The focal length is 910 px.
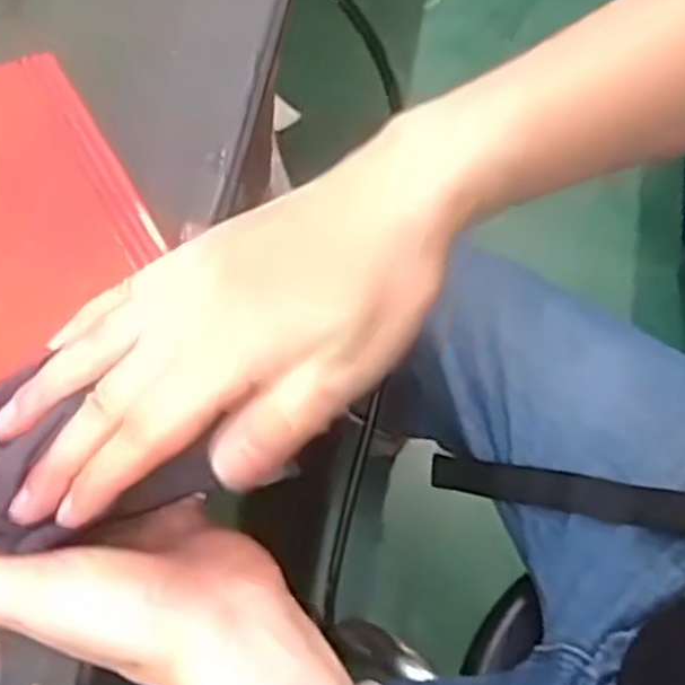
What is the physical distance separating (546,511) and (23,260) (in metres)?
0.379

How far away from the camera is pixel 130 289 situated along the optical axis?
0.315m

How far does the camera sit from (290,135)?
4.449 ft

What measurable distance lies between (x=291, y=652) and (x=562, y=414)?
1.138 ft

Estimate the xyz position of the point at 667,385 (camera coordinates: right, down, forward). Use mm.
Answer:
(204, 27, 598)

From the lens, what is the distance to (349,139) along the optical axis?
1.369 metres

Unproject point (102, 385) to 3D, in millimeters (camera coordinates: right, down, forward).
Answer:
(-81, 14, 296)

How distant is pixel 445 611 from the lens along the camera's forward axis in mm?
1086

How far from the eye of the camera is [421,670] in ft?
3.183

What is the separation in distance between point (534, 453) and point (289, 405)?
366 mm

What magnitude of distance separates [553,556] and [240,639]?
327mm

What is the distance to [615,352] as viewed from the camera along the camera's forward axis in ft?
2.030

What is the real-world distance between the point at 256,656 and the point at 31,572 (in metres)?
0.077

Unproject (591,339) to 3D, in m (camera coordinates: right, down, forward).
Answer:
(0.165, -0.002, 0.628)

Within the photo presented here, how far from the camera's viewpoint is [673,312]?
4.008 ft

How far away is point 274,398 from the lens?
27.5 cm

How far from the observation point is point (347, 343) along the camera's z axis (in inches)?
11.26
